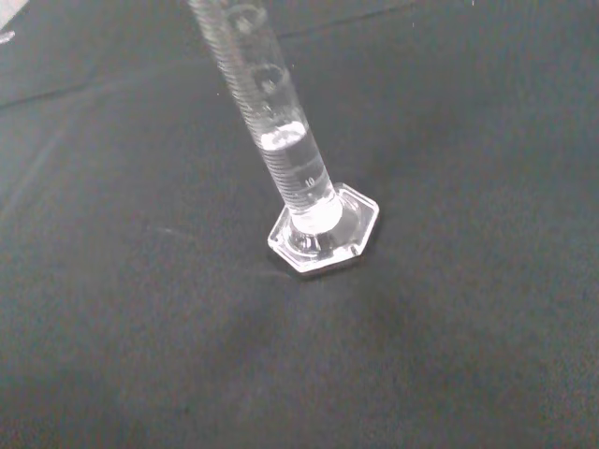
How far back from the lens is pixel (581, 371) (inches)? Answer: Maybe 8.6 inches.
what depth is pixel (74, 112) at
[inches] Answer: It's about 20.4 inches away.
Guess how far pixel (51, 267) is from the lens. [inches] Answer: Roughly 14.7 inches from the viewpoint.
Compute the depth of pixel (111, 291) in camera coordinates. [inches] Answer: Around 13.3 inches.
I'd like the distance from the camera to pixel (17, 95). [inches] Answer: Maybe 23.0 inches.
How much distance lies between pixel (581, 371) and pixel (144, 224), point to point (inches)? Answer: roughly 10.4 inches
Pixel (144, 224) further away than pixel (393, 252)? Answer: Yes.
